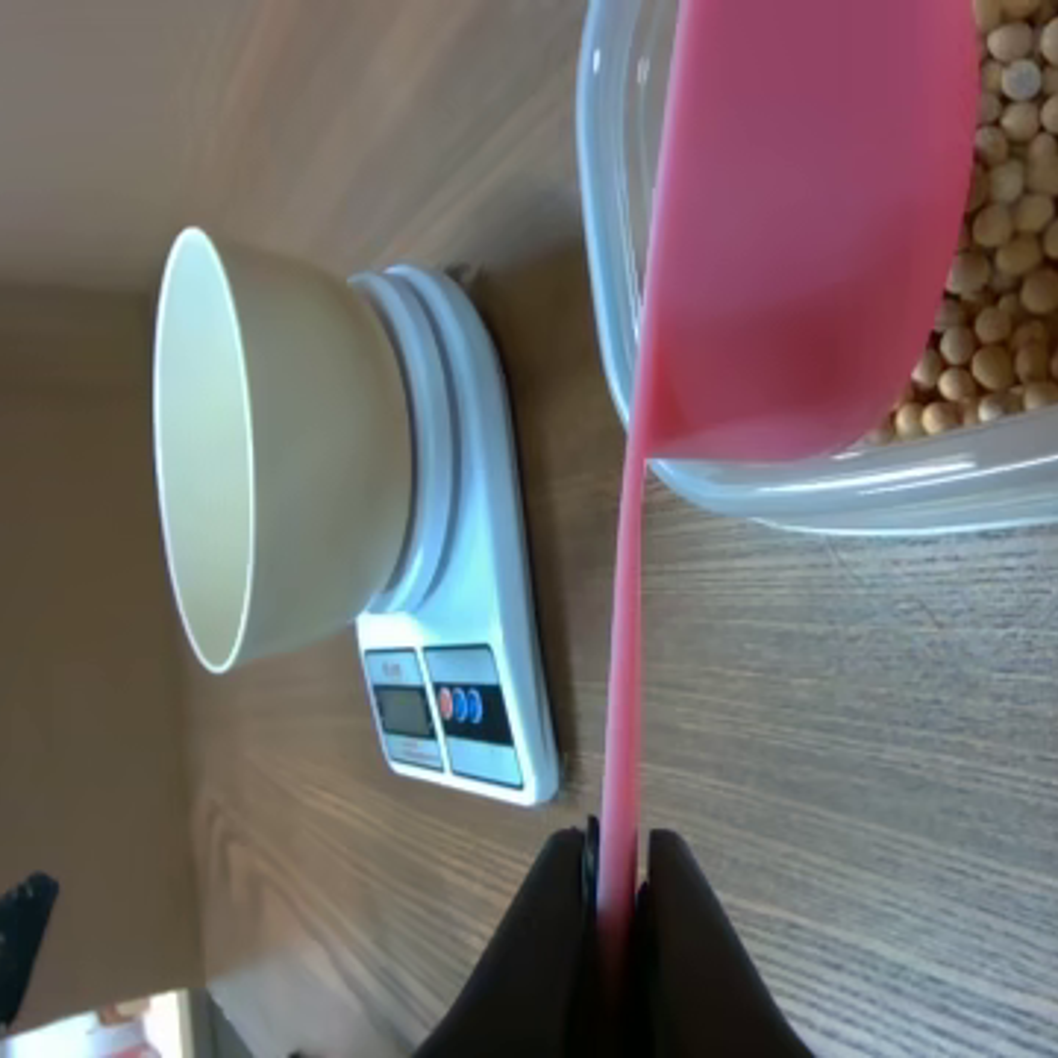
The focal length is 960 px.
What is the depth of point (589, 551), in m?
0.326
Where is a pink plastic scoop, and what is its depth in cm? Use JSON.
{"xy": [768, 383], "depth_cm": 11.7}
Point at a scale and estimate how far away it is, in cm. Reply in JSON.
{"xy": [442, 630], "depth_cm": 37.8}
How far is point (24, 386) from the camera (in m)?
1.011
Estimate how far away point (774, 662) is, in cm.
25.4
